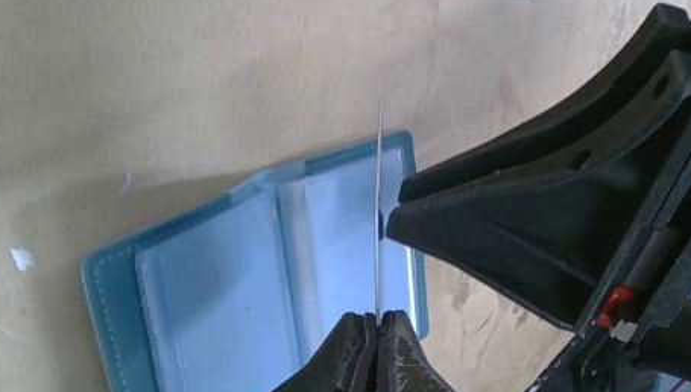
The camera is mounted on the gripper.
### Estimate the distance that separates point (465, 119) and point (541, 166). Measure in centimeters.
~11.5 centimeters

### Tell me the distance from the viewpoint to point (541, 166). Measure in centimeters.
Around 21.3 centimeters.

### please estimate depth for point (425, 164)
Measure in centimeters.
Maybe 31.0 centimeters.

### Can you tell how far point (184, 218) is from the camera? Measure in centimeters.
Maybe 20.7 centimeters.

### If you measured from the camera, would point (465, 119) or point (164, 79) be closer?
The closer one is point (164, 79).

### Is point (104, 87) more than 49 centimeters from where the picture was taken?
no

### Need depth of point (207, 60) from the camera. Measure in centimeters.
Close to 22.6 centimeters.

